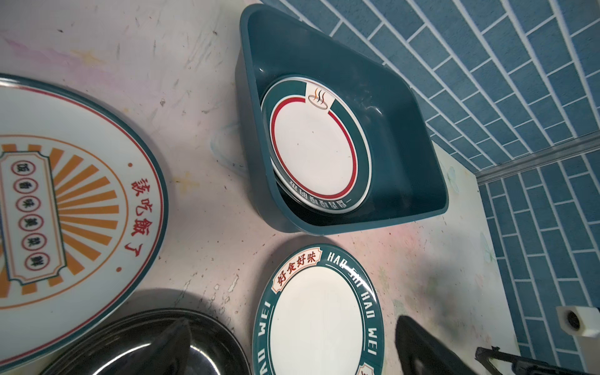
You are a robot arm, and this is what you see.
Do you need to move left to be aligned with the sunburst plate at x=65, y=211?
yes
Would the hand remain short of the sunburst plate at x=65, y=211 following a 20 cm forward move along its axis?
no
